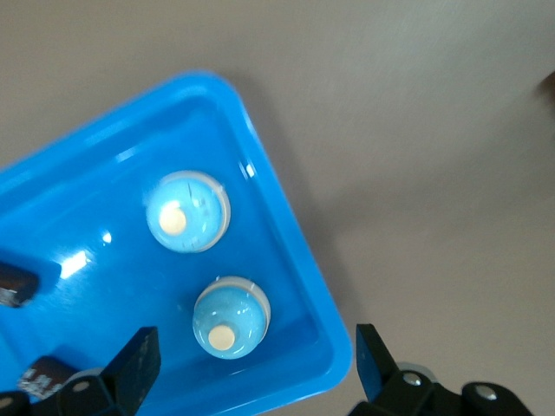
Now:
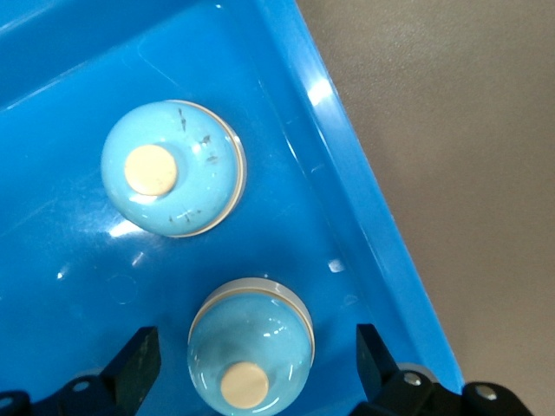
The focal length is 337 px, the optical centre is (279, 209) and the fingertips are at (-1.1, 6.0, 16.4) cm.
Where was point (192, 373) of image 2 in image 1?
[194, 330]
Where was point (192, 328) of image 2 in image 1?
[196, 304]
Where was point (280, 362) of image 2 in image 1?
[243, 326]
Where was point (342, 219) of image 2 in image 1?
[283, 245]
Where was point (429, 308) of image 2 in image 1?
[332, 304]
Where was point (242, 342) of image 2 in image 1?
[222, 314]
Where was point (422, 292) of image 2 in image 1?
[328, 293]
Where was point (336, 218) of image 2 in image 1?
[281, 243]
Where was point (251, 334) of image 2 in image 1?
[227, 310]
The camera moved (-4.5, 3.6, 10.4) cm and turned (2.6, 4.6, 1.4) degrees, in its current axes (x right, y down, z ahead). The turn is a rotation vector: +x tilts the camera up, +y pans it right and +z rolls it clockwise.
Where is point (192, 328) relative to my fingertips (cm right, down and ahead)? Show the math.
Match in image 1: (196, 304)
Lens distortion: small
Corrected for the turn = (196, 304) rotated by (-2.6, -4.6, -1.4) degrees = (168, 326)
Shift in x = 168 - 192 = -24 px
Pixels from centre = 168 - 279 = -111 px
Depth = (focal length × move right - pixels from centre × move ahead) / shift = (337 × (-4.5) - (-111) × 10.4) / (-24) = (-1516.5 - (-1154.4)) / (-24) = -362.1 / (-24) = 15.1 cm
Right of the camera = (x - centre x) × depth / focal length = (192 - 279) × 15.1 / 337 = -3.9 cm
Down from the camera = (y - centre y) × depth / focal length = (328 - 209) × 15.1 / 337 = 5.3 cm
Offset = (right, down, depth) - fingertips = (-3.9, 5.3, 15.1) - (-1.1, 6.0, 16.4) = (-2.8, -0.7, -1.3) cm
Would closing now pinch that exact spot? maybe
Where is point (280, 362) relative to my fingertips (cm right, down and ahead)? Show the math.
Match in image 1: (243, 326)
Lens distortion: small
Corrected for the turn = (243, 326) rotated by (-2.6, -4.6, -1.4) degrees = (218, 346)
Shift in x = 218 - 280 = -62 px
Pixels from centre = 218 - 279 = -61 px
Depth = (focal length × move right - pixels from centre × move ahead) / shift = (337 × (-4.5) - (-61) × 10.4) / (-62) = (-1516.5 - (-634.4)) / (-62) = -882.1 / (-62) = 14.2 cm
Right of the camera = (x - centre x) × depth / focal length = (280 - 279) × 14.2 / 337 = 0.0 cm
Down from the camera = (y - centre y) × depth / focal length = (362 - 209) × 14.2 / 337 = 6.4 cm
Offset = (right, down, depth) - fingertips = (0.0, 6.4, 14.2) - (-1.1, 6.0, 16.4) = (1.1, 0.4, -2.2) cm
Would closing now pinch that exact spot? yes
